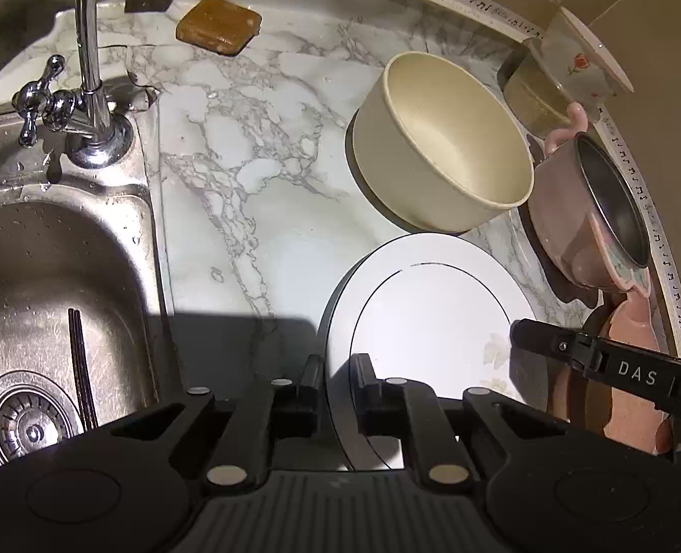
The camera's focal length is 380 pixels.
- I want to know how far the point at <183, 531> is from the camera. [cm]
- 4.3 cm.
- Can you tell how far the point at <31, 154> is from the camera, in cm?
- 15.5 cm.
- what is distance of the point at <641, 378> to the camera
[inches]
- 4.7 in.
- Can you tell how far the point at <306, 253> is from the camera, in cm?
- 19.1 cm.
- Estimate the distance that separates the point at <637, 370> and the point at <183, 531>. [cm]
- 17.2 cm.
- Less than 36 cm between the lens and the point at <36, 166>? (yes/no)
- Yes.
